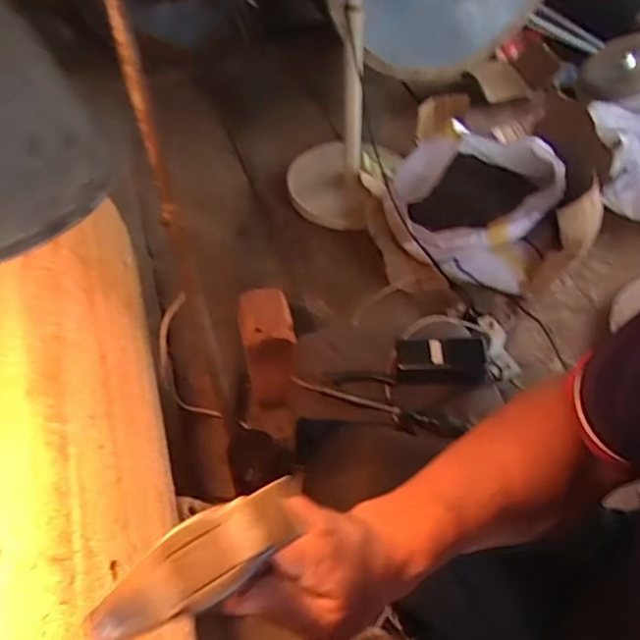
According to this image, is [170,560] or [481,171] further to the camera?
[481,171]

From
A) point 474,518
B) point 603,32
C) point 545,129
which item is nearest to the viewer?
point 474,518

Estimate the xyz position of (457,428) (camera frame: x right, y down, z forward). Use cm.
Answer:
(18.7, 14.7, 75.5)

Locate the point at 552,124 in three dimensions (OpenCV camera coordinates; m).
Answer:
(0.626, -0.528, 1.502)

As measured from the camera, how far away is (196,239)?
131.4 cm

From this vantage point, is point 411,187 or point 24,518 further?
point 411,187

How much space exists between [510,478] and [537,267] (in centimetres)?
84.0

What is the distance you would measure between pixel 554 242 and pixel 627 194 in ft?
1.120

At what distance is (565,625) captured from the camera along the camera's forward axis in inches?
18.28

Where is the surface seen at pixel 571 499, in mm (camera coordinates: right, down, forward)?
(181, 129, 401)

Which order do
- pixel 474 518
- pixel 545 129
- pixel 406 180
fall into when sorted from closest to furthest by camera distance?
pixel 474 518 < pixel 406 180 < pixel 545 129

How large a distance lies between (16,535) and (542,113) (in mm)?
1528

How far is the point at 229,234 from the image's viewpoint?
1.330 metres

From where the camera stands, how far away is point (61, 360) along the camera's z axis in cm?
44.2

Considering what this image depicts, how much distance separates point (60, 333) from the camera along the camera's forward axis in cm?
45.2

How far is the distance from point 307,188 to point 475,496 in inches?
44.85

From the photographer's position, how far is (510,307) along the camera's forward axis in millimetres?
1201

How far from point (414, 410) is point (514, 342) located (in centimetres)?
43.4

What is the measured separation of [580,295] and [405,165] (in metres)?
0.492

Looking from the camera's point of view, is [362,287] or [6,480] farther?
[362,287]

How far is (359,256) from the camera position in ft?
4.641

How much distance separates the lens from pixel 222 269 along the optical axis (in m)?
1.370

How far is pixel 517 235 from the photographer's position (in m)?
1.059
